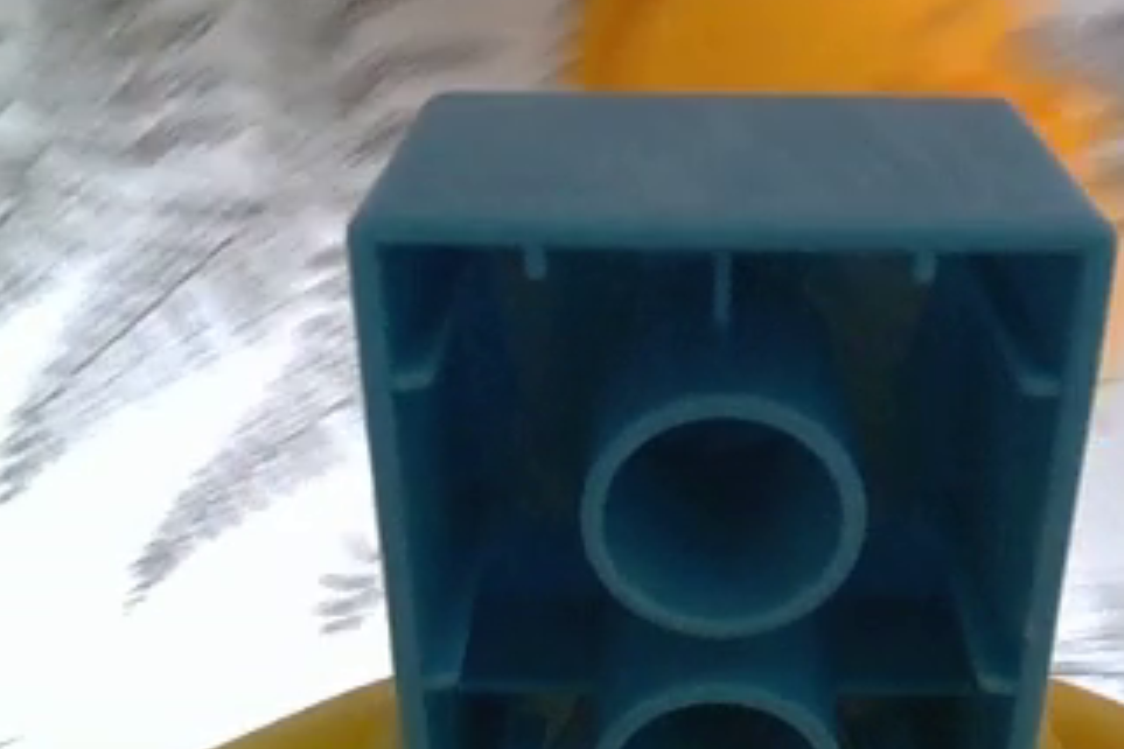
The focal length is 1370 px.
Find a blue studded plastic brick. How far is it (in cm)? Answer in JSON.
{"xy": [733, 372], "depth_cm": 6.2}
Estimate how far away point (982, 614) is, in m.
0.068
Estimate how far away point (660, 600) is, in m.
0.062
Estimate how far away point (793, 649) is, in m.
0.067
